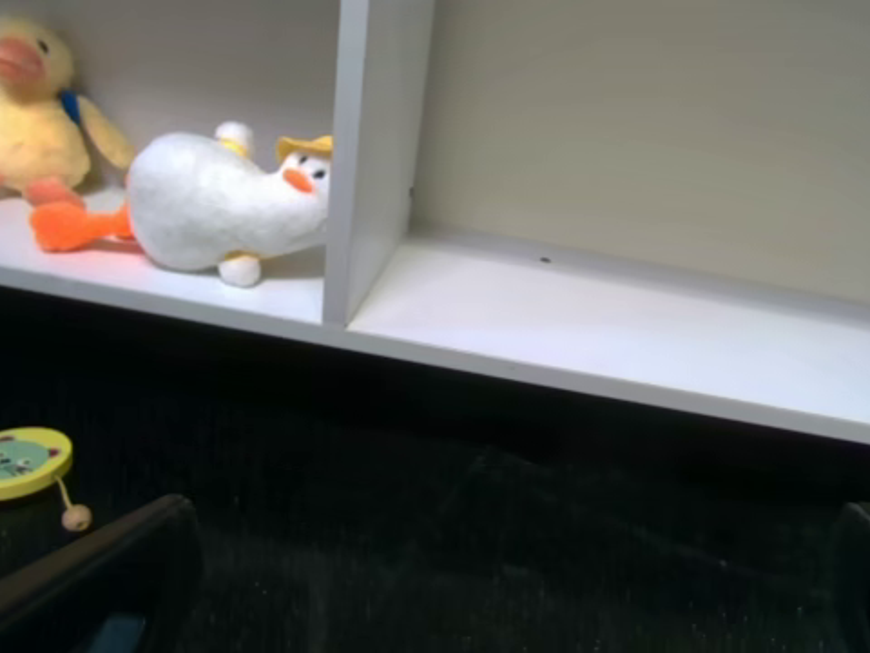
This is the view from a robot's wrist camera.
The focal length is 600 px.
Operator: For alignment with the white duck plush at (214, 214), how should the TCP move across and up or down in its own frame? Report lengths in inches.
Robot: The in-plane displacement from the gripper axis to the white duck plush at (214, 214) amounts to 5.8 in left and 0.8 in down.
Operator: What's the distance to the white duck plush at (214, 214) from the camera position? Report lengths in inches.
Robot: It's about 12.4 in away.
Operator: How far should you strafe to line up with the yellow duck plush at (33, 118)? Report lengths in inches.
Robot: From here, 11.6 in left.
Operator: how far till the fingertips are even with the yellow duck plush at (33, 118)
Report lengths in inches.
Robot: 12.6 in.
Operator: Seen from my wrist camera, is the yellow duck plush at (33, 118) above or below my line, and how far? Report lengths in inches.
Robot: The yellow duck plush at (33, 118) is 0.6 in up.
